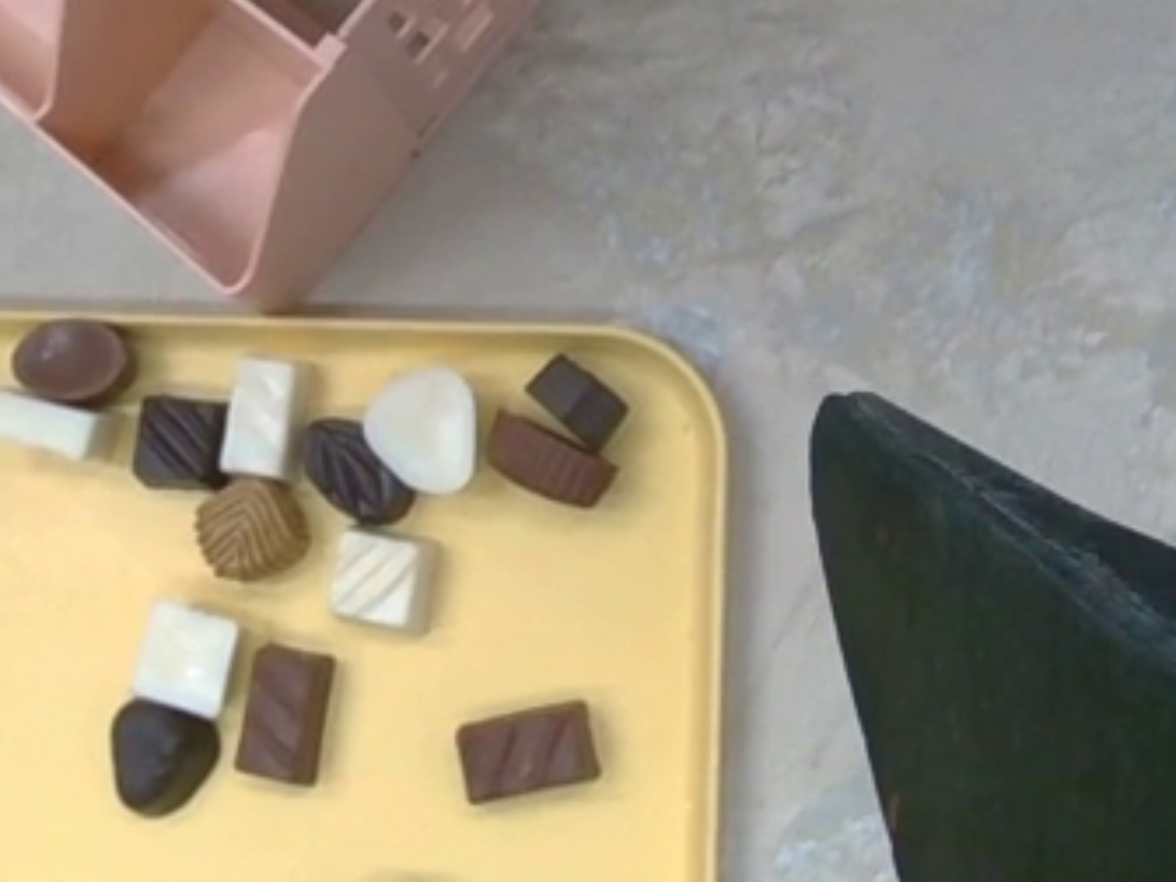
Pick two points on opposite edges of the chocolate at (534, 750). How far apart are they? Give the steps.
True size ~ 3.5 cm
Endpoints: (464, 765), (594, 738)
Size in the image = sqrt((594 - 464)**2 + (765 - 738)**2) = 133 px
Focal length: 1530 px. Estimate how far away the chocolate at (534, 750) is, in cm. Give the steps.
Depth = focal length * true size / size in the image = 1530 * 3.5 / 133 = 40.3 cm
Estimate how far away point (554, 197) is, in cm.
44.0
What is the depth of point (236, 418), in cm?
43.2
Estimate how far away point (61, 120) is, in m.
0.45
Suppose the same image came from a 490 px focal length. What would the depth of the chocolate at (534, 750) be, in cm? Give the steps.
Depth = focal length * true size / size in the image = 490 * 3.5 / 133 = 12.9 cm
